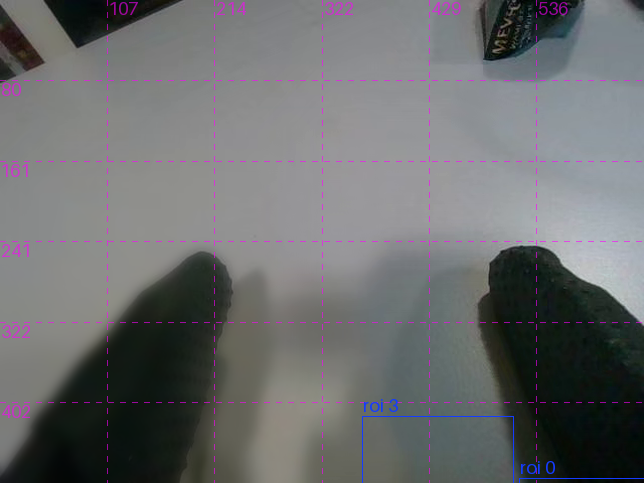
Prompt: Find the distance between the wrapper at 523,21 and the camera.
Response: Estimated at 163 mm.

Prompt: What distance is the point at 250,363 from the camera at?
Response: It's roughly 108 mm from the lens.

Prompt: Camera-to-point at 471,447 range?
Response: It's 84 mm away.

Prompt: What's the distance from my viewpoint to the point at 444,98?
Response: Estimated at 165 mm.

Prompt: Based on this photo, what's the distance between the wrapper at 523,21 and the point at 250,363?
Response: 166 mm or so.

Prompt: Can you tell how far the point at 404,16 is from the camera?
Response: The camera is 217 mm from the point at 404,16.

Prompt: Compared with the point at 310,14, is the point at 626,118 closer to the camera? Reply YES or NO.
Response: YES

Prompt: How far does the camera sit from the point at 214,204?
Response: Estimated at 155 mm.

